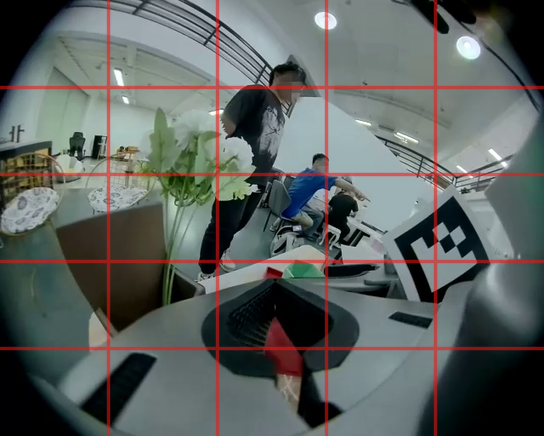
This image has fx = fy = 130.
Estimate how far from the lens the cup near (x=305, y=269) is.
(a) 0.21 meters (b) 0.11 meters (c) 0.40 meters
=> a
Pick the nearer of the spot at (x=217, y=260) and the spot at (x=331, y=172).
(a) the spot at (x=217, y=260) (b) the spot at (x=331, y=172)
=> a
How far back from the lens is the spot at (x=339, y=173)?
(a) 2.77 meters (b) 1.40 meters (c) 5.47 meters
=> a
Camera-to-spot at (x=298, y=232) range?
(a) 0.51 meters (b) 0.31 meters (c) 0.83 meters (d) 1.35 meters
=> d
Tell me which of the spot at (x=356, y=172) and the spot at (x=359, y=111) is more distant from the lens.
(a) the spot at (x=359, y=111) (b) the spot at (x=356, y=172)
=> a
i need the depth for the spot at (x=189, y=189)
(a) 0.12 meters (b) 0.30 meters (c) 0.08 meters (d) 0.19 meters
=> a
